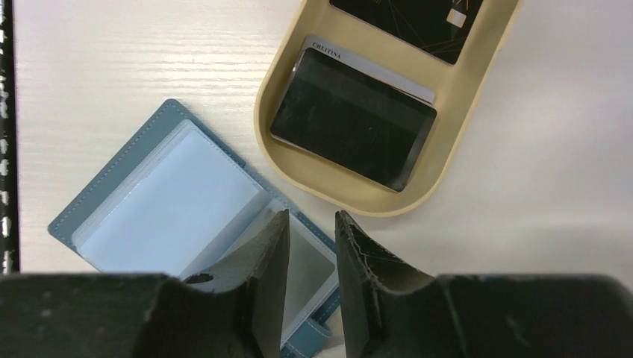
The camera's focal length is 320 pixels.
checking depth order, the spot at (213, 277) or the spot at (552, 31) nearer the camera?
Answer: spot at (213, 277)
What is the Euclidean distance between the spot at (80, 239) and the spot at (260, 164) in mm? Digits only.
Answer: 110
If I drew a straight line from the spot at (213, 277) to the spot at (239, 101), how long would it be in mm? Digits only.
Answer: 142
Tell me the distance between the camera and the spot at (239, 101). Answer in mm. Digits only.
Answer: 195
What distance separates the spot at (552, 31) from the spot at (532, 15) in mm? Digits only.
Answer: 18
